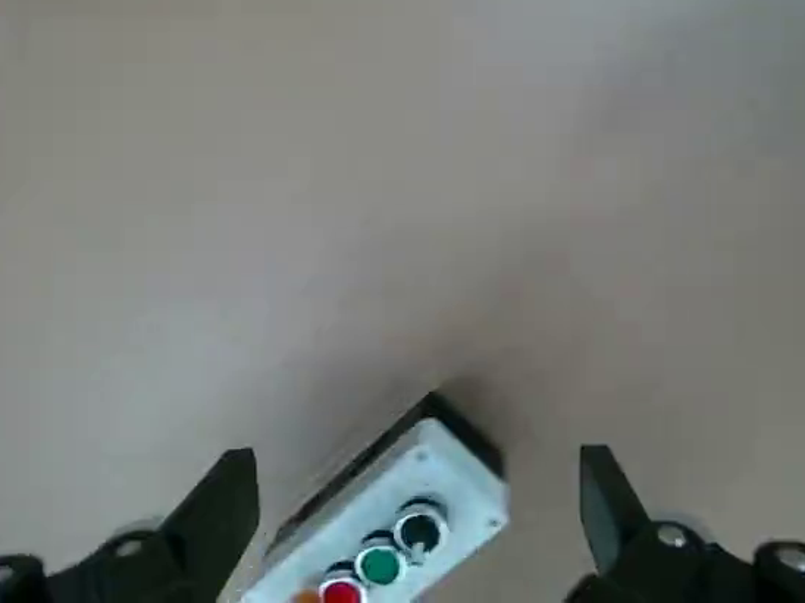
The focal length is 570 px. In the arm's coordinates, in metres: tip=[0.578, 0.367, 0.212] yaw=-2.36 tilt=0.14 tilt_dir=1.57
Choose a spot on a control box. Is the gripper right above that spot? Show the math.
Control box: pixel (412, 508)
Going straight down, the gripper lands at: (473, 272)
Error right in the picture ≈ -0.029 m
Error up in the picture ≈ -0.114 m
Picture right, in the arm's axes = (cos(yaw), sin(yaw)) = (cos(-2.36), sin(-2.36)) = (-0.710, -0.704)
Picture up, in the arm's axes = (-sin(yaw), cos(yaw)) = (0.704, -0.710)
Move = error right × picture right + error up × picture up = -0.029 × (-0.710, -0.704) + (-0.114) × (0.704, -0.710) = (-0.060, 0.101) m
New position = tip + move = (0.578, 0.367) + (-0.060, 0.101) = (0.518, 0.468) m
Distance to move = √((-0.060)² + 0.101²) = 0.117 m
Lined up (within 0.02 m)? 0.117 ≥ 0.02, so no
